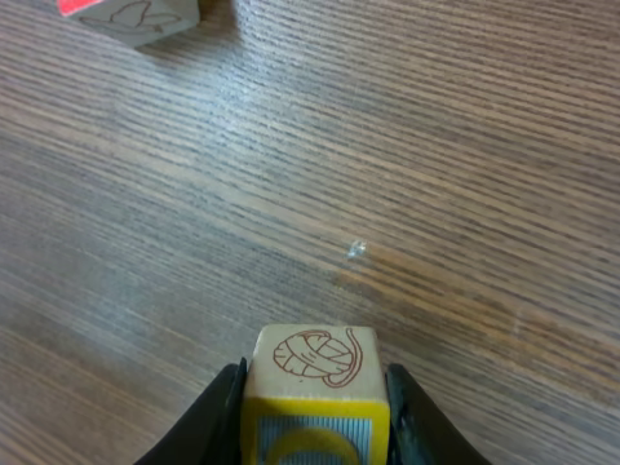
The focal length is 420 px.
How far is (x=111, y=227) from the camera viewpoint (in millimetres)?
163

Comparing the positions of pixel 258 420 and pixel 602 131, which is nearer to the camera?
pixel 258 420

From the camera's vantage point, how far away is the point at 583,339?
0.392 feet

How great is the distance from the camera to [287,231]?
0.467ft

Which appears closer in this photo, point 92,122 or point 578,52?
point 578,52

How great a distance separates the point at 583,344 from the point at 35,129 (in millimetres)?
209

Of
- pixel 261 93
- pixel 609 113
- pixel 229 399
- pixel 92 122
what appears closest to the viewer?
pixel 229 399

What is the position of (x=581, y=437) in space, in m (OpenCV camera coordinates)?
(0.081, 0.061, 0.123)

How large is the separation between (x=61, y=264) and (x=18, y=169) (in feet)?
0.141

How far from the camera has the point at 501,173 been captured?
0.396 ft

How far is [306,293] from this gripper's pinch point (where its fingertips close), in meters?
0.050

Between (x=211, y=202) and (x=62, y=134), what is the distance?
7.0 centimetres

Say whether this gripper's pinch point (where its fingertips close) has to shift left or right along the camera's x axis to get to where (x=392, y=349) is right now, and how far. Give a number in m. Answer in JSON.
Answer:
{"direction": "right", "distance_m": 0.026}

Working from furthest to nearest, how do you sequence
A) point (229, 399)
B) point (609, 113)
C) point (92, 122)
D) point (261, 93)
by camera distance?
point (92, 122)
point (261, 93)
point (609, 113)
point (229, 399)

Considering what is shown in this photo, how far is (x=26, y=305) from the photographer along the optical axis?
181mm

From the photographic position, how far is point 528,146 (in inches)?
4.64

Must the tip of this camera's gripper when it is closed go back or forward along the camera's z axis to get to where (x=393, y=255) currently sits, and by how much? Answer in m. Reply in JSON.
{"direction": "forward", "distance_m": 0.038}

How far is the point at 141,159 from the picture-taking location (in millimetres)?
156

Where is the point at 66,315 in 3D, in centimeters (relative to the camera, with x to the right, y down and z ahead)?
(-10.1, 3.5, 17.5)

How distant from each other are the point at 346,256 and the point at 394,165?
33 mm

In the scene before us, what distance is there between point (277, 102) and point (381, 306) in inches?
2.96

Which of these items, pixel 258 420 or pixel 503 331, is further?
pixel 503 331

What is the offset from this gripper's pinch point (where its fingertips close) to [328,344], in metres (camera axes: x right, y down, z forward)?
(0.003, -0.009, 0.002)

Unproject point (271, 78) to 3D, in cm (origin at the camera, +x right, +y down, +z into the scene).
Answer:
(-1.2, -5.1, 13.8)

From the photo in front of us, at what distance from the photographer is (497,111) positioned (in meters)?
0.119

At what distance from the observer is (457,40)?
0.120 metres
